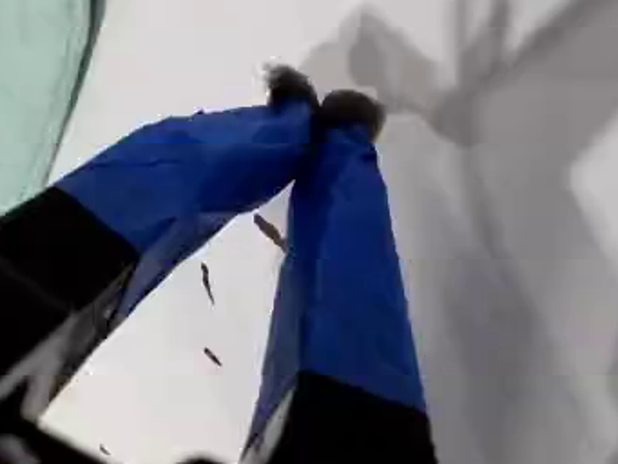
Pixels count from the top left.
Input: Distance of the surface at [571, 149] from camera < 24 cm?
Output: yes
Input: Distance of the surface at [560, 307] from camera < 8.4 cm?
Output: no
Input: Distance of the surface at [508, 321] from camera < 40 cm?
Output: yes
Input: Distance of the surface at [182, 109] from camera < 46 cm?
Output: yes
